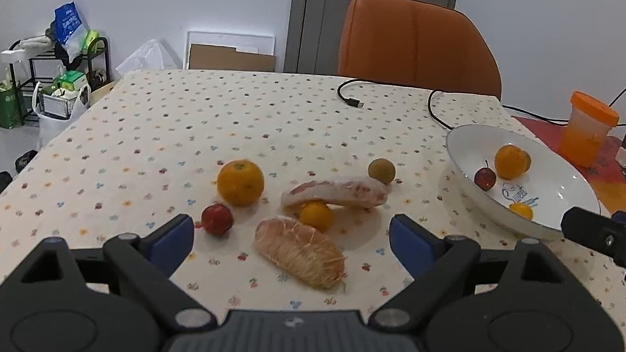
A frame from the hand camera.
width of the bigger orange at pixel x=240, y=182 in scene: 3.8 cm
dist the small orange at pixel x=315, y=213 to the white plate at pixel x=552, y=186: 31.6 cm
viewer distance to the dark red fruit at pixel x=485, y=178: 31.6 cm
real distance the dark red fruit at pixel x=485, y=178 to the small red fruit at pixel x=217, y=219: 26.9 cm
